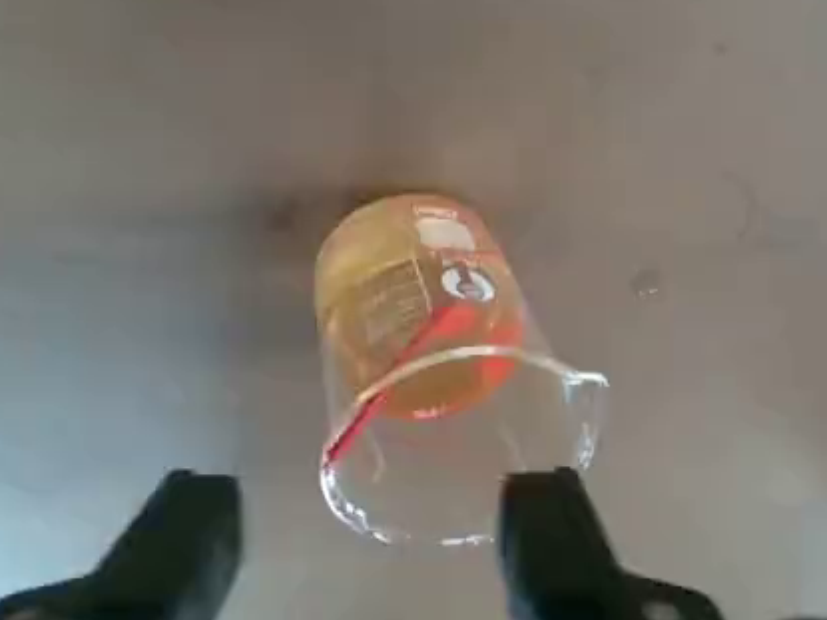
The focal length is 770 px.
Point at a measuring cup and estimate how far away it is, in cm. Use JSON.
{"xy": [459, 431], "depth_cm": 25.8}
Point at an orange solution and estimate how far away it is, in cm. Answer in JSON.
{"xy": [397, 290], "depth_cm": 22.8}
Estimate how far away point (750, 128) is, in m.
0.284
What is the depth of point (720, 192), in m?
0.297
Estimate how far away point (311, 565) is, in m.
0.375
